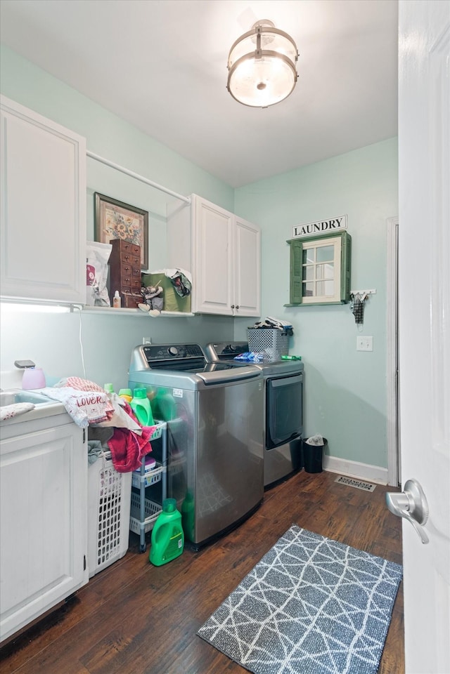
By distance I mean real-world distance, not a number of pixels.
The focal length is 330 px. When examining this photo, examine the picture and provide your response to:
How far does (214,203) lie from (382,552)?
2.83m

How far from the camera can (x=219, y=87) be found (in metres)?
2.09

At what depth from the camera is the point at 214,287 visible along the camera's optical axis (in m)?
2.74

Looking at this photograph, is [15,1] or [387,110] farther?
[387,110]

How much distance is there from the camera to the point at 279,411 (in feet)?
8.84

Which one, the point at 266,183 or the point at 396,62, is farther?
the point at 266,183

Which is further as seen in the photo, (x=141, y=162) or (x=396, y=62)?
(x=141, y=162)

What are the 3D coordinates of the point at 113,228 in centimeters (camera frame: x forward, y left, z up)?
(232, 77, 75)

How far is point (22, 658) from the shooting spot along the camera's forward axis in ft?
4.07

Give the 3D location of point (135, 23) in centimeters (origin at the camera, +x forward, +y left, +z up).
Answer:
(166, 44, 156)

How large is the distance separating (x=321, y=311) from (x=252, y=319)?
29.2 inches

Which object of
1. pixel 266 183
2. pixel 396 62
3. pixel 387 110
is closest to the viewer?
pixel 396 62

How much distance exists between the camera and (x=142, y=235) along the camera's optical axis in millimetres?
2533

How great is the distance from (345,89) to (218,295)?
63.5 inches

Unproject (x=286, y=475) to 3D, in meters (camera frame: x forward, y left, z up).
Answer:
(2.80, -0.51, -1.16)

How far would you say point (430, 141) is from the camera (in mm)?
521

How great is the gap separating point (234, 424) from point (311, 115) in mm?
2195

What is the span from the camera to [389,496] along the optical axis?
58cm

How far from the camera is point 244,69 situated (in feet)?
5.51

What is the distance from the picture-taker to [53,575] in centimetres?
139

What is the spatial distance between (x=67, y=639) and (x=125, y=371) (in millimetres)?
1452

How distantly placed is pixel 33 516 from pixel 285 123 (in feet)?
9.16

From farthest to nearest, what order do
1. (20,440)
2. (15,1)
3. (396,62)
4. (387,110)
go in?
(387,110) > (396,62) > (15,1) > (20,440)
